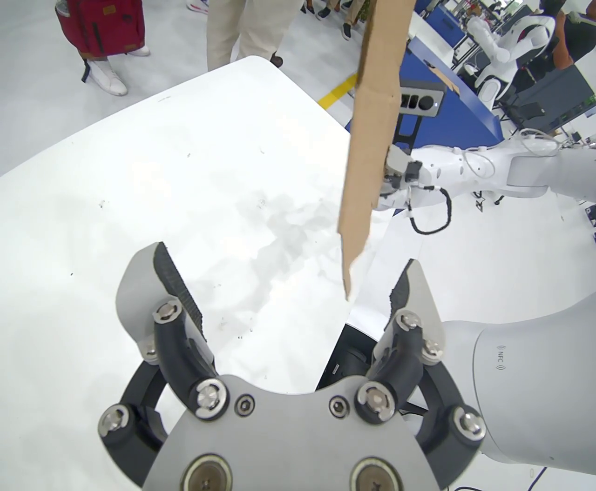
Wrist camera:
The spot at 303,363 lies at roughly 38 centimeters from the camera.
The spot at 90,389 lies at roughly 26 centimeters from the camera.
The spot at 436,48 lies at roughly 164 centimeters from the camera.
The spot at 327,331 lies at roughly 42 centimeters from the camera.
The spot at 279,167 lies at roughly 51 centimeters from the camera.
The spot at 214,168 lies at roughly 44 centimeters from the camera.
